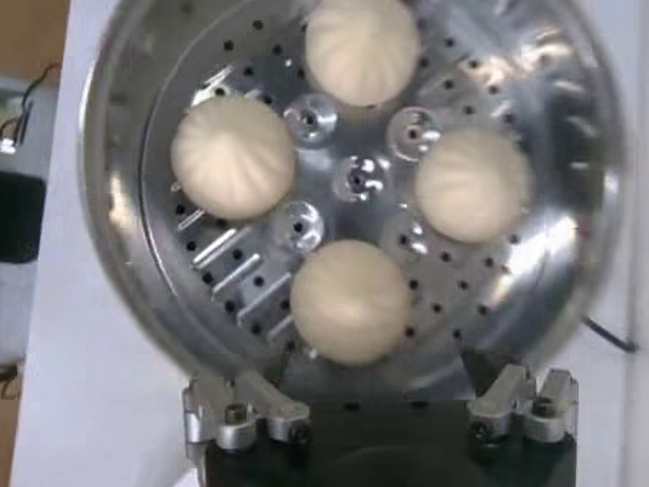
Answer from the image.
* **the spot at (70, 60) depth from viewpoint:** 47.9 cm
* **measured distance the spot at (252, 36) to the baozi at (350, 301):** 19.3 cm
* **distance from camera to the tray at (361, 174):** 32.2 cm
* **the baozi at (350, 301) vs the spot at (95, 344) farther:** the spot at (95, 344)
